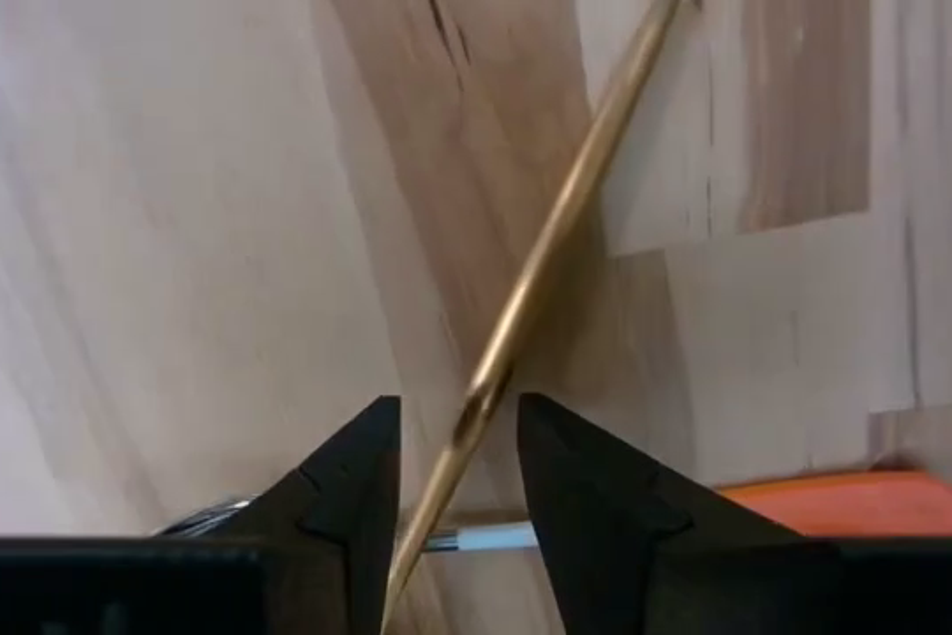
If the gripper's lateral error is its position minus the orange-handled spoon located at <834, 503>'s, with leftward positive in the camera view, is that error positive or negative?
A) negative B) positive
B
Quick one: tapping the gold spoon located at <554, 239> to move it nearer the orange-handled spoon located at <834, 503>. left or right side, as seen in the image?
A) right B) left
B
